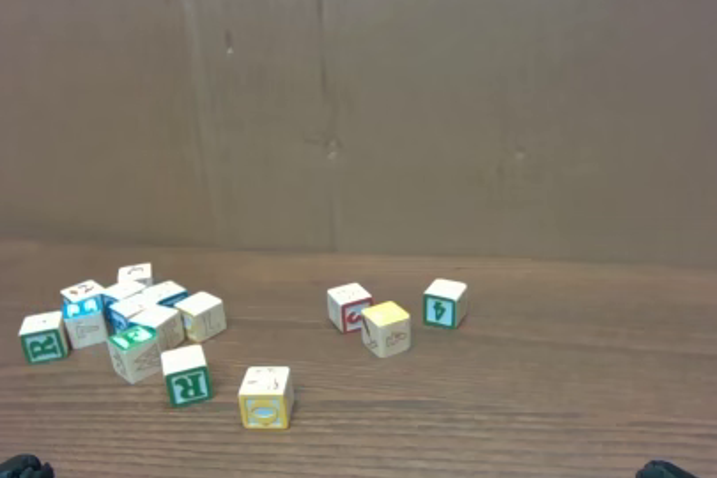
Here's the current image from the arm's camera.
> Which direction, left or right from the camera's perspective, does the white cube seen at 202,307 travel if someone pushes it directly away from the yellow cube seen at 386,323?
left
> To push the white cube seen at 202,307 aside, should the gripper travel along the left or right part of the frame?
left
